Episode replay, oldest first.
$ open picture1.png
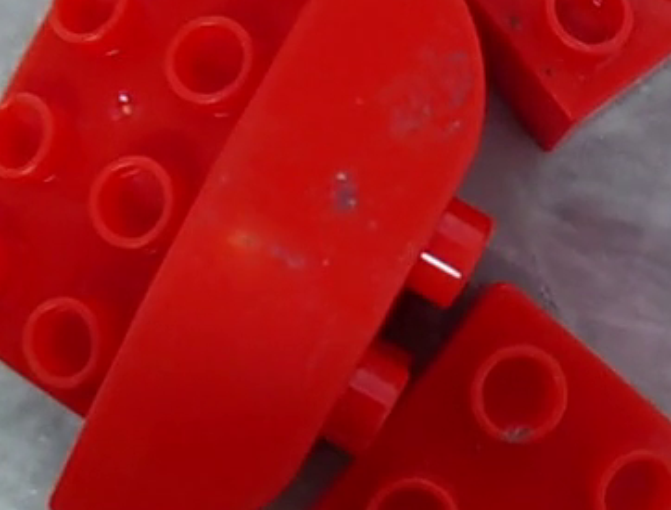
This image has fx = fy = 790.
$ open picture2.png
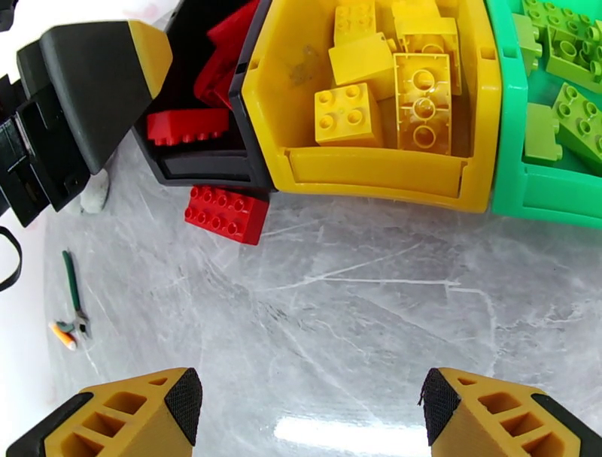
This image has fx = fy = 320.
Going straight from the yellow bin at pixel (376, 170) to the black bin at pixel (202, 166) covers 5 inches.
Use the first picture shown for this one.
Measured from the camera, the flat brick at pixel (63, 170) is 3 inches away.
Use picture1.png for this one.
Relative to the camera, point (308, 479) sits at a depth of 4 inches.
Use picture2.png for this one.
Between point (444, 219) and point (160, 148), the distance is 8 inches.
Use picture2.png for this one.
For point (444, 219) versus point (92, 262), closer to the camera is point (444, 219).
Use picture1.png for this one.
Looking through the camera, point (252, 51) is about 3 inches away.
